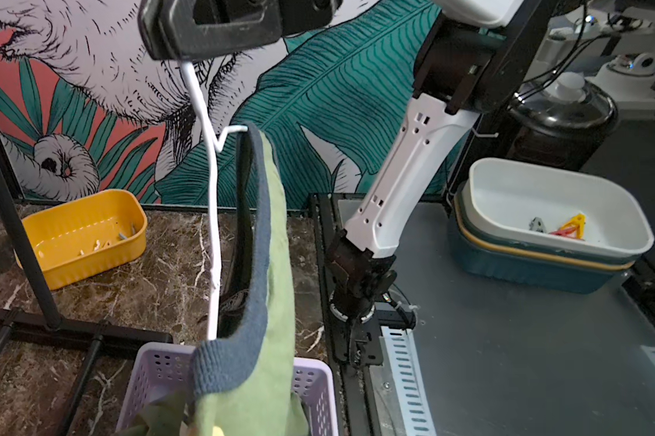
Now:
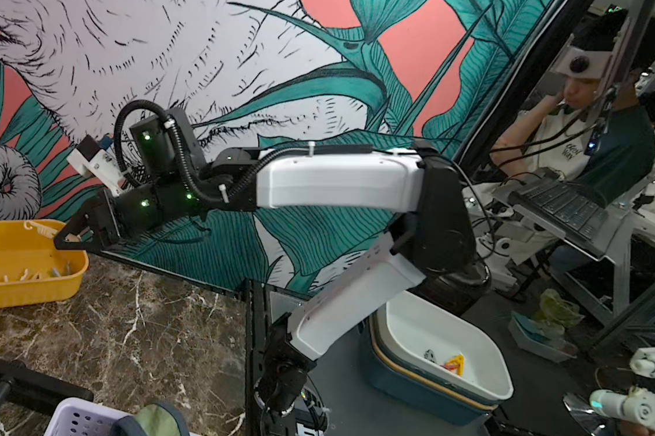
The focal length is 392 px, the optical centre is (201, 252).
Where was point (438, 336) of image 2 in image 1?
[549, 199]
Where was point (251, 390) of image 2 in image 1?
[327, 304]
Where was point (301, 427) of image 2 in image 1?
[386, 329]
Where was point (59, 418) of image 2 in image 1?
[141, 362]
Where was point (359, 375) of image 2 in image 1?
[453, 265]
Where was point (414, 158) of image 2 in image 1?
moved
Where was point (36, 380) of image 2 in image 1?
[122, 333]
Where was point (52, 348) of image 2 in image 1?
[132, 304]
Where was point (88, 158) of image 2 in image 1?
moved
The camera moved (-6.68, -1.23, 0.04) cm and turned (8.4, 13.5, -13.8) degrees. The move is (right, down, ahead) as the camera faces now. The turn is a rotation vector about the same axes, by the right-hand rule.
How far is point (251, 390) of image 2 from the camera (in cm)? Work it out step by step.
Same point in image 1: (327, 304)
Lens distortion: small, but non-square pixels can throw off triangulation
Depth ≈ 68.1 cm
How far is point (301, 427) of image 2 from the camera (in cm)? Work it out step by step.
Same point in image 1: (386, 329)
Lens distortion: small, but non-square pixels can throw off triangulation
Depth ≈ 65.7 cm
